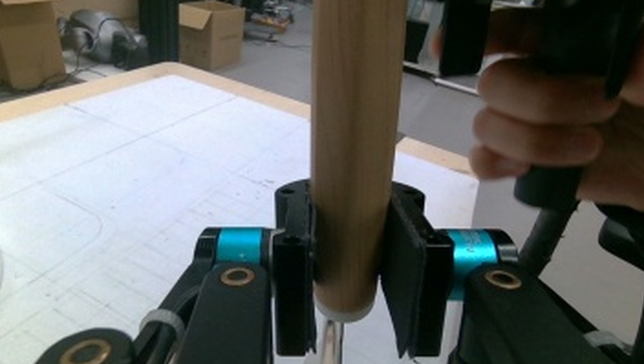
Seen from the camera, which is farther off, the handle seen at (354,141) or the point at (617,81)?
The point at (617,81)
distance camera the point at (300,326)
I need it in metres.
0.080 m
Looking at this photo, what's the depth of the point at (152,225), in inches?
12.9 in
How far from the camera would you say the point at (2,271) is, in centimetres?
25.8 cm
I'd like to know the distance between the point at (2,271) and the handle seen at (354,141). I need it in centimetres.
29.4 cm
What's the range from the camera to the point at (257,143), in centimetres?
48.8 cm
